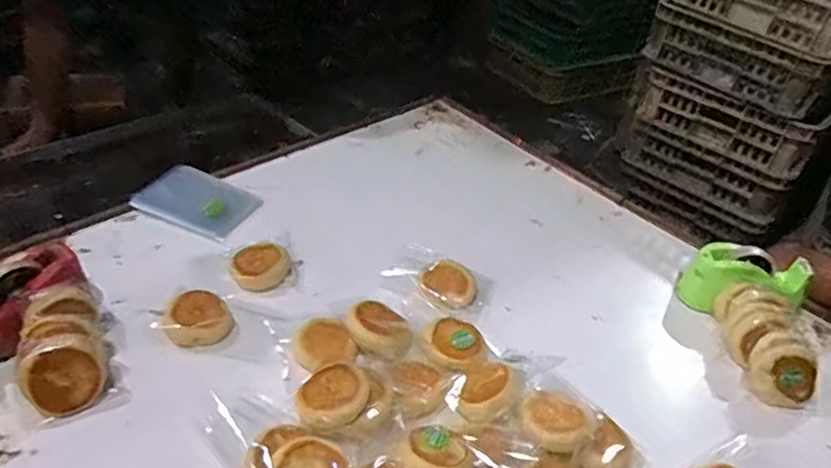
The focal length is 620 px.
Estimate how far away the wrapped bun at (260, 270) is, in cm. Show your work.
Endpoints: (228, 266), (292, 266)
True size ≈ 10.9 cm
Apparent size = 292 − 228 = 64 px
Depth = focal length × true size ÷ apparent size = 620 × 10.9 ÷ 64 = 105.6 cm
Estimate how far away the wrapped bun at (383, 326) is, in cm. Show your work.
Endpoints: (349, 310), (407, 351)
True size ≈ 11.1 cm
Apparent size = √((407 − 349)² + (351 − 310)²) = 71 px
Depth = focal length × true size ÷ apparent size = 620 × 11.1 ÷ 71 = 96.9 cm
